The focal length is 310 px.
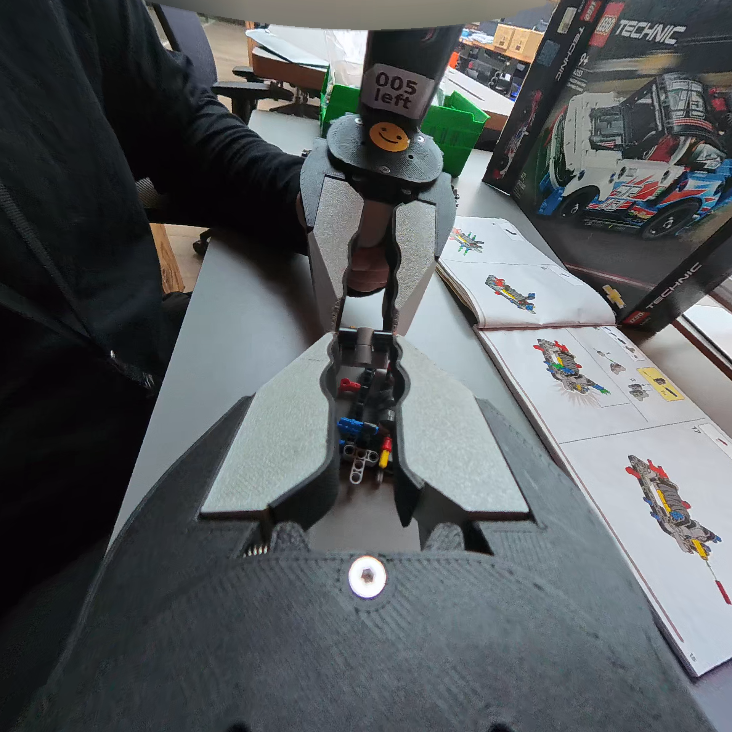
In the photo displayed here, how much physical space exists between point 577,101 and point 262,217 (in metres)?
0.507

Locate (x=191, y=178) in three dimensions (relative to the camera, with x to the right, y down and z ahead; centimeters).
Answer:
(-19.3, -20.7, 33.9)

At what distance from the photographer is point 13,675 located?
0.193m

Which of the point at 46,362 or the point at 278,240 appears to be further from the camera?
the point at 278,240

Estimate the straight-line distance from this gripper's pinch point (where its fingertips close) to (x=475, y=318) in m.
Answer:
0.225

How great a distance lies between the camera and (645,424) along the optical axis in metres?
0.274

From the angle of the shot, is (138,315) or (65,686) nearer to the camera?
(65,686)

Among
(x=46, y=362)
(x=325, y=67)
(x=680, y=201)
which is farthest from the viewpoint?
(x=325, y=67)

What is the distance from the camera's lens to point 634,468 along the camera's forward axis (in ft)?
0.797

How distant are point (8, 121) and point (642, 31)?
2.056 feet

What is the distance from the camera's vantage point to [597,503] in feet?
0.715

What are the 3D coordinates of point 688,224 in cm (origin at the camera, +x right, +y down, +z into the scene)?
(32.5, -14.2, 30.9)

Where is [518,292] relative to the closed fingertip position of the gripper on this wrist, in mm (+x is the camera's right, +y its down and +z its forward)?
(187, -75, 223)

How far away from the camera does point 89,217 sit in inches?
8.59

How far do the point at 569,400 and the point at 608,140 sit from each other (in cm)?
38.2

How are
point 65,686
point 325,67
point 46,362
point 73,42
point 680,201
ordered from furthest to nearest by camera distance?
point 325,67 → point 680,201 → point 73,42 → point 46,362 → point 65,686

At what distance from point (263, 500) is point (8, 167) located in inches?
9.38

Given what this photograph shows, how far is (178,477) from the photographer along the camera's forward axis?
2.75 inches

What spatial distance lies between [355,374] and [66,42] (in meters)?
0.281

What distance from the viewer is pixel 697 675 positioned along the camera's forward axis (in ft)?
0.536

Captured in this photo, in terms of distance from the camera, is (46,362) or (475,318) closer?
(46,362)

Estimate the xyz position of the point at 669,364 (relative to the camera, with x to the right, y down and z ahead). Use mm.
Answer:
(344, -2, 347)

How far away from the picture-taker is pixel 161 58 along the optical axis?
0.287 meters

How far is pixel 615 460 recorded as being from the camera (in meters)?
0.244

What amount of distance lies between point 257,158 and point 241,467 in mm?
358

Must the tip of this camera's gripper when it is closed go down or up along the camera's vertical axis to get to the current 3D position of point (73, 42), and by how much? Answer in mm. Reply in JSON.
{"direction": "up", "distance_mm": 211}

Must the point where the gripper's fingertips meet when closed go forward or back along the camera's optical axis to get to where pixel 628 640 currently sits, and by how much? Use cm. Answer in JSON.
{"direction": "back", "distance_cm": 10.6}
